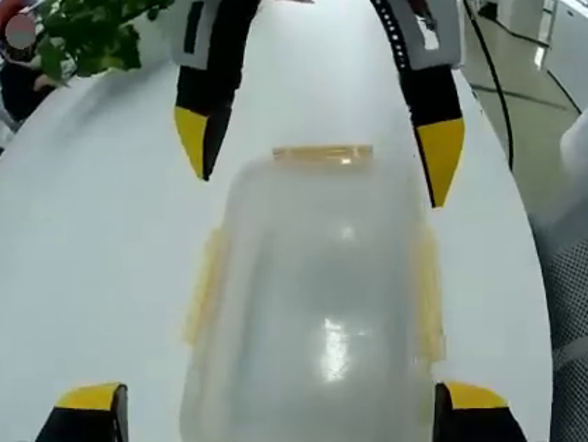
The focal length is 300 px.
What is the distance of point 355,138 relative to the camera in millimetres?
286

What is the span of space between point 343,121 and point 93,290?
1.036 feet

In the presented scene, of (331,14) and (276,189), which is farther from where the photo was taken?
(331,14)

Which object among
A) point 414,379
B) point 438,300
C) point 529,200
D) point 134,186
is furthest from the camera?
point 529,200

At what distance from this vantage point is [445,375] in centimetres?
15.7

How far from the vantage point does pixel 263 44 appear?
46.8cm

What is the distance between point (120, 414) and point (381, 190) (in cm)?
23.7

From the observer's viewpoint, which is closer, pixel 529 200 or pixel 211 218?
pixel 211 218

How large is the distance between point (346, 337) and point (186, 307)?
127 millimetres

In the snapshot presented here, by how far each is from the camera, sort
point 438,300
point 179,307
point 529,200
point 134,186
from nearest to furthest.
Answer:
point 438,300, point 179,307, point 134,186, point 529,200

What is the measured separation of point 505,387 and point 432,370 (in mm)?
60

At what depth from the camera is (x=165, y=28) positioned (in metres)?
0.46

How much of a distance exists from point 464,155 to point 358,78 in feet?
0.58

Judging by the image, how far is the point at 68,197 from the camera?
354mm

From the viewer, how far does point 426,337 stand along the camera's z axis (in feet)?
0.57

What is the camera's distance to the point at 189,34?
0.385 feet

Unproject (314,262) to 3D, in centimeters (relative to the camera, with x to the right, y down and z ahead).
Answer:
(1.5, 3.1, 22.1)

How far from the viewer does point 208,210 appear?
10.63 inches

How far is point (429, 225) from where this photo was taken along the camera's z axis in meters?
0.22

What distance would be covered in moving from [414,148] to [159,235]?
259 millimetres

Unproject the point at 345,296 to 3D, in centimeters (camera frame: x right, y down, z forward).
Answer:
(3.6, 5.2, 20.2)

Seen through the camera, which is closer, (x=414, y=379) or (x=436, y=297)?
(x=414, y=379)

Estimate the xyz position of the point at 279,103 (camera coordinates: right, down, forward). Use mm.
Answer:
(-18, -144, 345)
